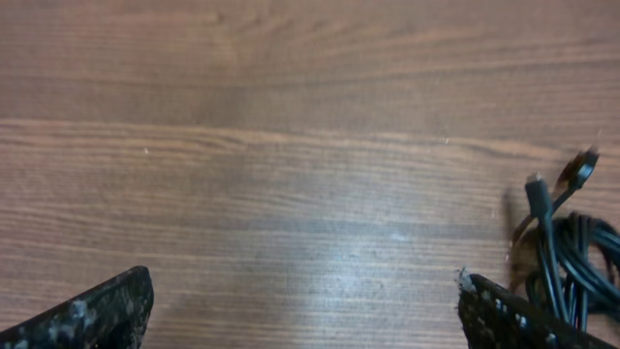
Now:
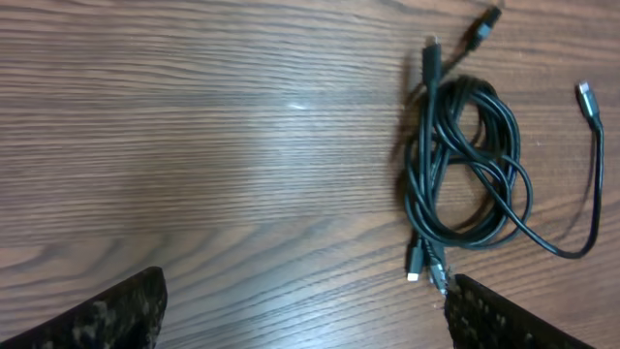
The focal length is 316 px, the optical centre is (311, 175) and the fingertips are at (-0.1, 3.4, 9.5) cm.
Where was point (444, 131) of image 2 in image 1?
[575, 269]
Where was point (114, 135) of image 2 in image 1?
[226, 254]
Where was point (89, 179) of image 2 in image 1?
[194, 297]
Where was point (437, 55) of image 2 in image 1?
[544, 191]
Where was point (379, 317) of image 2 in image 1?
out of view
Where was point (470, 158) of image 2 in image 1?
[616, 304]
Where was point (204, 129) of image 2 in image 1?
[309, 255]
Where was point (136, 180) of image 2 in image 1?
[238, 302]
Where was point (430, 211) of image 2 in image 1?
out of view
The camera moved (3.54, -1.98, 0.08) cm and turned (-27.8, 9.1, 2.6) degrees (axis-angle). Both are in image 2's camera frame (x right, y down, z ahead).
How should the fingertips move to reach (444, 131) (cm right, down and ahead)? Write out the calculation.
In image 1: (575, 269)
Lens distortion: small
Corrected for the turn = (575, 269) rotated by (27.8, -9.1, -2.6) degrees = (497, 101)
Disparity in x = 497 - 444 = 53 px
Pixels from centre = 497 - 311 = 186 px
Depth = (focal length * move right - pixels from centre * move ahead) / disparity = (316 * 3.54 - 186 * 0.08) / 53 = (1118.64 - 14.88) / 53 = 1103.76 / 53 = 20.8 cm
Right of the camera = (x - centre x) * depth / focal length = (444 - 311) * 20.8 / 316 = 8.8 cm
Down from the camera = (y - centre y) * depth / focal length = (131 - 175) * 20.8 / 316 = -2.9 cm
From the fingertips = (right, down, depth) - fingertips = (8.8, -2.9, 20.8) - (-0.1, 3.4, 9.5) = (8.9, -6.3, 11.3) cm
Between the fingers? no
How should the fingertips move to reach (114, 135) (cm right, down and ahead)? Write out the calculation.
In image 1: (226, 254)
Lens distortion: small
Corrected for the turn = (226, 254) rotated by (27.8, -9.1, -2.6) degrees = (169, 103)
Disparity in x = 169 - 114 = 55 px
Pixels from centre = 169 - 311 = -142 px
Depth = (focal length * move right - pixels from centre * move ahead) / disparity = (316 * 3.54 - (-142) * 0.08) / 55 = (1118.64 - (-11.36)) / 55 = 1130 / 55 = 20.5 cm
Right of the camera = (x - centre x) * depth / focal length = (114 - 311) * 20.5 / 316 = -12.8 cm
Down from the camera = (y - centre y) * depth / focal length = (135 - 175) * 20.5 / 316 = -2.6 cm
From the fingertips = (right, down, depth) - fingertips = (-12.8, -2.6, 20.5) - (-0.1, 3.4, 9.5) = (-12.7, -6.0, 11.0) cm
Between the fingers? no
